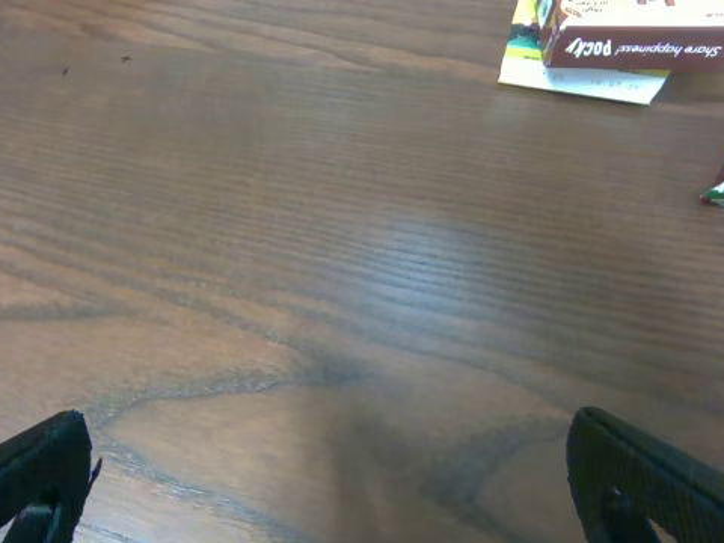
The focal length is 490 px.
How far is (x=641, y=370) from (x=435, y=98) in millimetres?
168

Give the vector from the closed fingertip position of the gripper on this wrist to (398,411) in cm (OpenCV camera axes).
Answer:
(2.2, 1.8, 9.1)

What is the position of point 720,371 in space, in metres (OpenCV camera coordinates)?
(0.136, 0.038, 0.197)

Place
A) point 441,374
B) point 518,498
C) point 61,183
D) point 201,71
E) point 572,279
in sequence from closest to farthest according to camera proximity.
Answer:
1. point 518,498
2. point 441,374
3. point 572,279
4. point 61,183
5. point 201,71

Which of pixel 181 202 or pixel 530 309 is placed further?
pixel 181 202

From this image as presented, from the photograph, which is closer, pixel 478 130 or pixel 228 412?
pixel 228 412

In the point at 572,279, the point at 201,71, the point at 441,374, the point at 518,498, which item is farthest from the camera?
the point at 201,71

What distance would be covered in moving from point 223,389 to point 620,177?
8.25 inches

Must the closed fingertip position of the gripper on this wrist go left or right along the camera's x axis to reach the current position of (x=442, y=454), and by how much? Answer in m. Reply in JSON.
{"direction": "right", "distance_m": 0.037}

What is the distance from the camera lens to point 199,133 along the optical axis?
0.847ft

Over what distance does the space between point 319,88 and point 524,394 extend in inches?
7.65

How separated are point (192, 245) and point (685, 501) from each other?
0.657ft

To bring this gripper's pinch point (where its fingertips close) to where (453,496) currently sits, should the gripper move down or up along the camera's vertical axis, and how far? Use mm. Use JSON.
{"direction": "down", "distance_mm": 43}

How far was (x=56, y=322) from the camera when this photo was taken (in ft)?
0.658

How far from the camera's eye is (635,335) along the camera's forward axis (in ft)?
0.668

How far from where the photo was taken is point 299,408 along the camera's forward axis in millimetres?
185

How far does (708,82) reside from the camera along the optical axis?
0.283 meters

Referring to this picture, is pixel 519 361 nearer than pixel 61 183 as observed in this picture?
Yes

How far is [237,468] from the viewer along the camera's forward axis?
174 mm

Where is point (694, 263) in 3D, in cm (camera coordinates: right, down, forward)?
(14.3, -0.4, 22.2)

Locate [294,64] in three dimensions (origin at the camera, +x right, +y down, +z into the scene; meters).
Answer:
(-0.040, -0.124, 0.288)

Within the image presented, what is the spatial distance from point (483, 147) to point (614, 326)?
0.107 metres

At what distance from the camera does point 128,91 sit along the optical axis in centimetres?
27.6

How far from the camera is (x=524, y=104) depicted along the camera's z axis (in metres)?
0.272

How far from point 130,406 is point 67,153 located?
0.151 meters

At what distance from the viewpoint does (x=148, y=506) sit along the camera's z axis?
16.6 cm

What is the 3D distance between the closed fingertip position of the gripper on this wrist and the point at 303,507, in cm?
8.8
